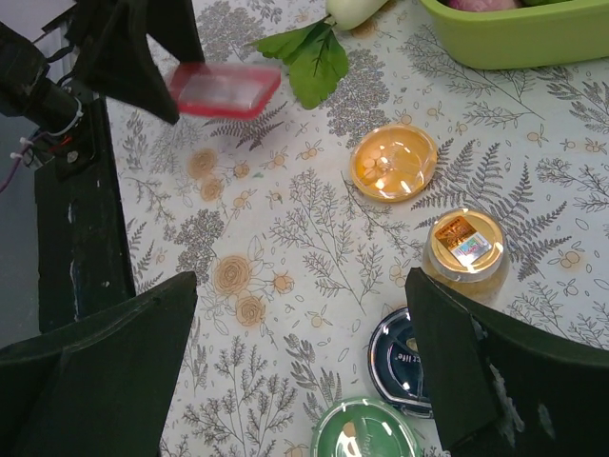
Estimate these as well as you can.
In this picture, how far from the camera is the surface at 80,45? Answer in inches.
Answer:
11.1 inches
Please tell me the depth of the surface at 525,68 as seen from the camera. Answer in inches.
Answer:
12.8 inches
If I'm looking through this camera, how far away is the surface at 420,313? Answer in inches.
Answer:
5.3 inches
